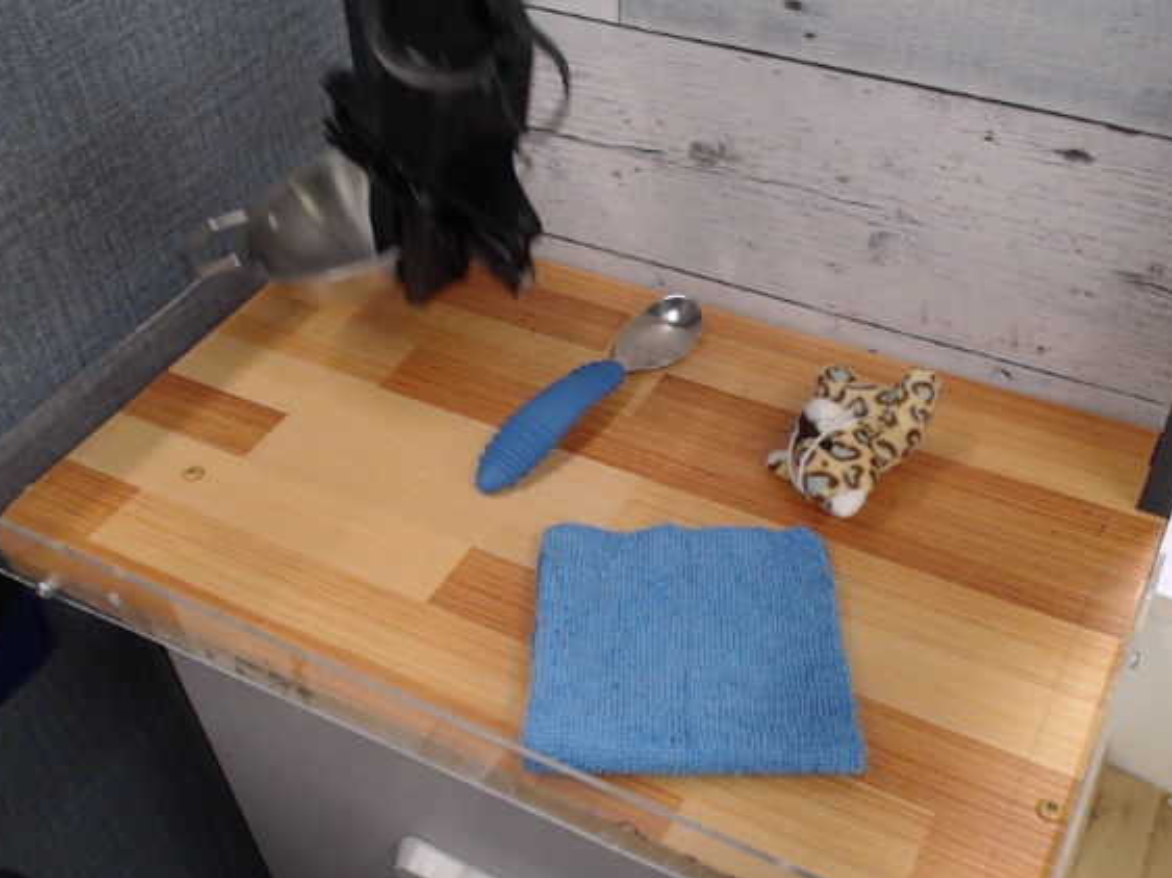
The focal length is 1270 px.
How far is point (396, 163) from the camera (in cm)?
43.8
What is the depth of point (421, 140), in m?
0.423
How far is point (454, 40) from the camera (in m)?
0.388
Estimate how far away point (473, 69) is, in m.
0.402
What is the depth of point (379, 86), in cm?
45.6
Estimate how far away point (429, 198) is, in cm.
45.5
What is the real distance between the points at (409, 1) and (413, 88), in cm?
2.6
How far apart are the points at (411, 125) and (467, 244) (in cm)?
4.8
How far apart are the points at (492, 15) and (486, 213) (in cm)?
7.0
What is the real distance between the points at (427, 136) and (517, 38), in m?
0.043
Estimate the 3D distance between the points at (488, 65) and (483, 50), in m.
0.007
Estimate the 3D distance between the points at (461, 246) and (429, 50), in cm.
8.0
